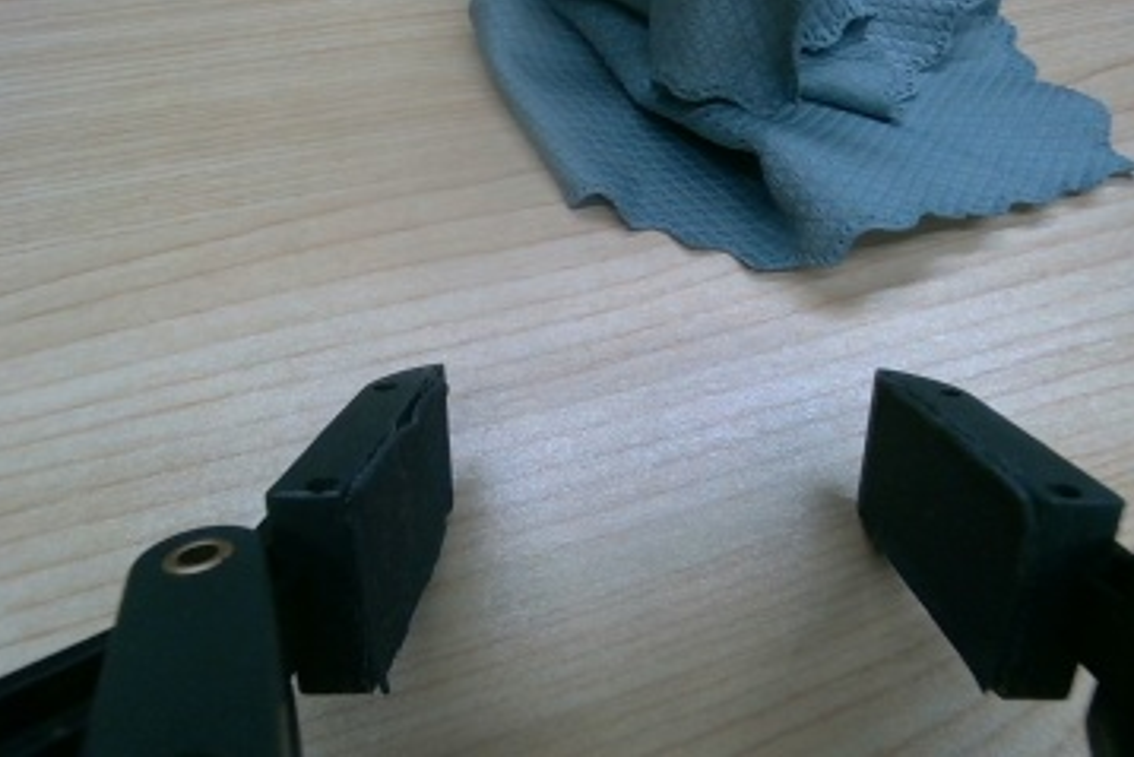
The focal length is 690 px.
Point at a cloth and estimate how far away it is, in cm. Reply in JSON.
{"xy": [777, 125], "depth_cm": 12.6}
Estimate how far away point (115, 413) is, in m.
0.114
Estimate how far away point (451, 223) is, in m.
0.135
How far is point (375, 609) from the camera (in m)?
0.068
